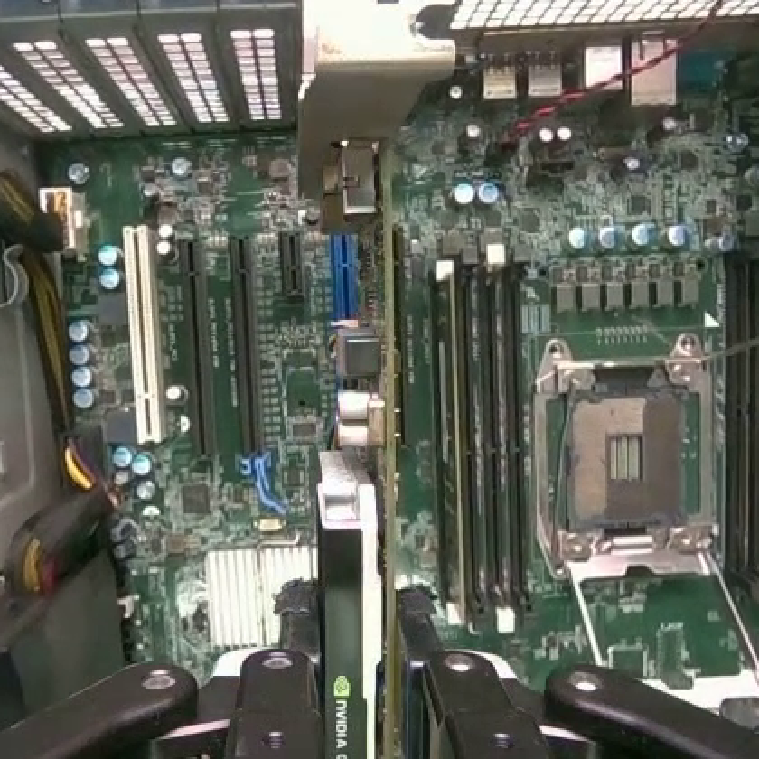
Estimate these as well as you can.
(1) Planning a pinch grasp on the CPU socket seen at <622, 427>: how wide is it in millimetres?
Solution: Approximately 77 mm.
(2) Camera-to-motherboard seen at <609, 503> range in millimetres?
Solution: Approximately 300 mm.
